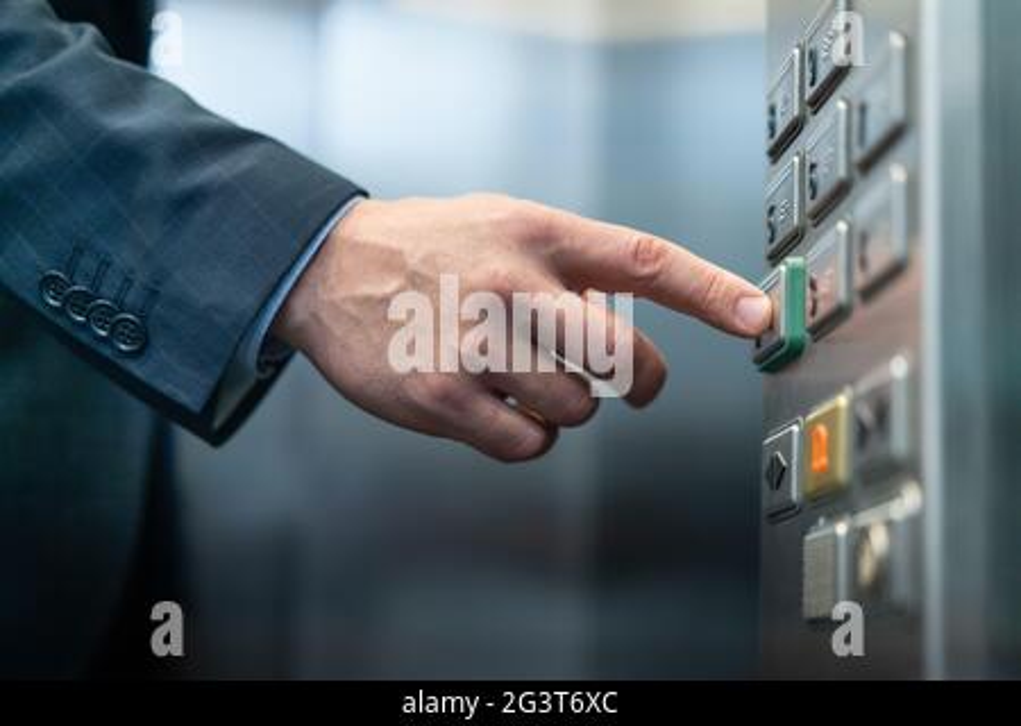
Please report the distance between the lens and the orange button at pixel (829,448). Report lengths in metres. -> Close to 0.769 m.
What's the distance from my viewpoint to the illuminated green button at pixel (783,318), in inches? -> It's 32.6 in away.
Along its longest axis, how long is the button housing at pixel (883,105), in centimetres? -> Somewhere around 4.6 cm.
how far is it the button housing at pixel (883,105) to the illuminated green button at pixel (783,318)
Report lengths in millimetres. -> They're about 129 mm apart.
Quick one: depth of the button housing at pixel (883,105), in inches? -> Roughly 28.5 in.
